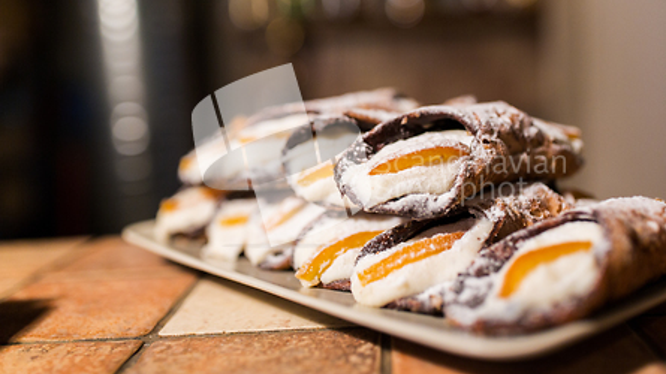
Prompt: Of the cannoli pastry seen at (579, 264) and the candied orange slice seen at (409, 256), which is a longer way from the camera?
Response: the candied orange slice

Prompt: Of pixel (642, 247) and pixel (485, 210), which is a longer way from the camera?
Response: pixel (485, 210)

Prompt: Checking: how far is pixel (386, 295) from my camera right now?
Response: 30.6cm

Prompt: Measure pixel (485, 210) to the candied orange slice seen at (409, 256), straight line.
Response: 4.7cm

Prompt: At what distance from the camera does pixel (446, 201) appear?
Response: 32.1cm

